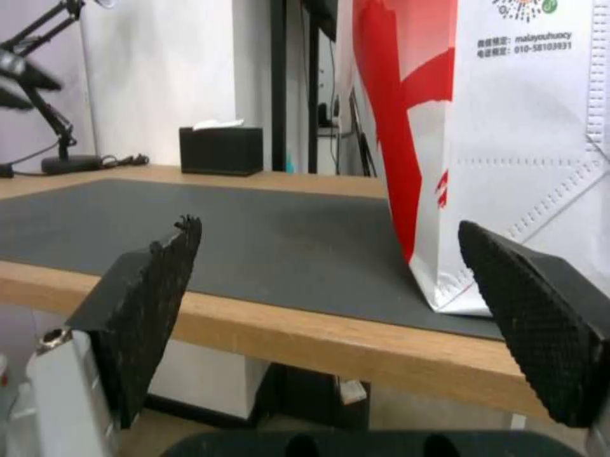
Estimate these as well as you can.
deeper of the spot at (x=431, y=370) and the spot at (x=60, y=240)	The spot at (x=60, y=240).
deeper of the spot at (x=173, y=139) and the bag at (x=509, y=158)	The spot at (x=173, y=139).
deeper of the spot at (x=307, y=129) and the spot at (x=194, y=32)	The spot at (x=307, y=129).
deeper of the spot at (x=412, y=294) and the spot at (x=586, y=387)	The spot at (x=412, y=294).
direct distance the bag at (x=509, y=158)–the spot at (x=60, y=240)	522mm.
